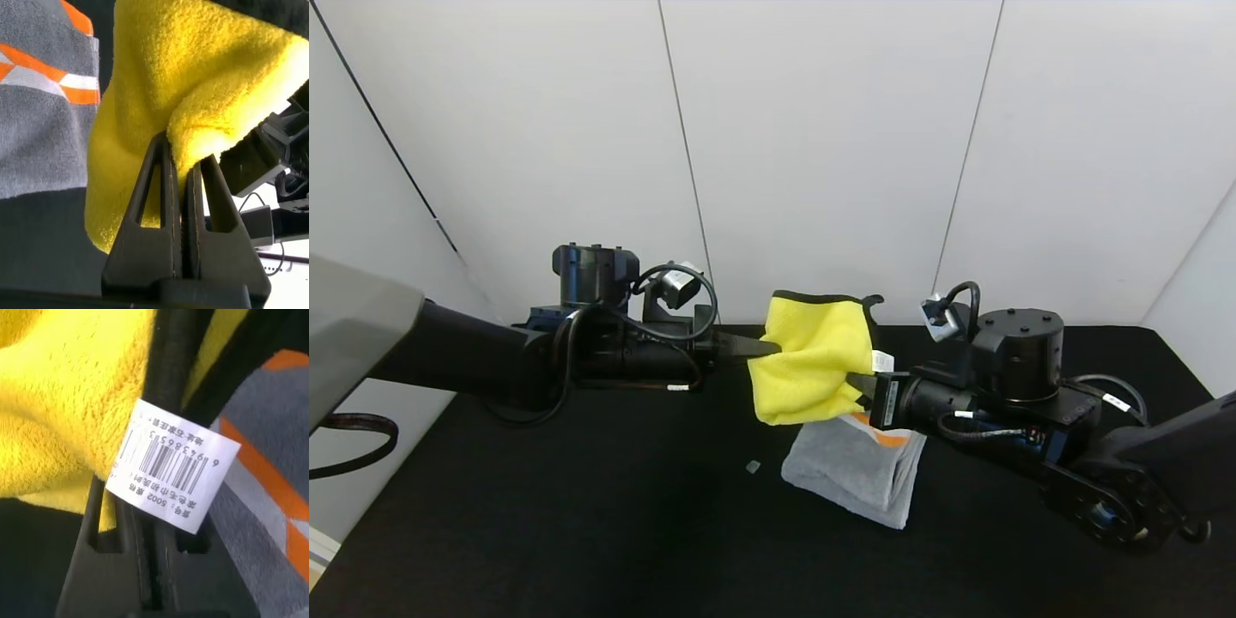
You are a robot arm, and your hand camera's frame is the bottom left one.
Determine the additional camera distance of pixel <300, 543> over pixel <198, 325>. Measure in cm. Roughly is fine. Reply in plain English. -> 11 centimeters.
Give an estimate of the distance between the tag at <177, 465> and pixel <173, 419>. Measure in cm. Roughly is fine. Reply in plain English. -> The distance is about 1 centimeter.
Any idea how far pixel <300, 543> is from pixel <198, 325>? Measure in cm. Roughly is fine. Reply in plain English. -> About 16 centimeters, straight-line.
Can you tell how far pixel <144, 586> is from the camera? Measure in cm. Roughly is fine. Reply in plain English. -> It's about 7 centimeters away.
the tag at <177, 465> further than 11 centimeters from cam
(Y/N) -> N
Measure pixel <144, 586> to pixel <171, 470>, straight line. Measure in cm. Roughly is fine. Reply in plain English. -> About 3 centimeters, straight-line.
I need to know: is pixel <171, 470> over 5 centimeters from the camera? (Y/N) -> Y
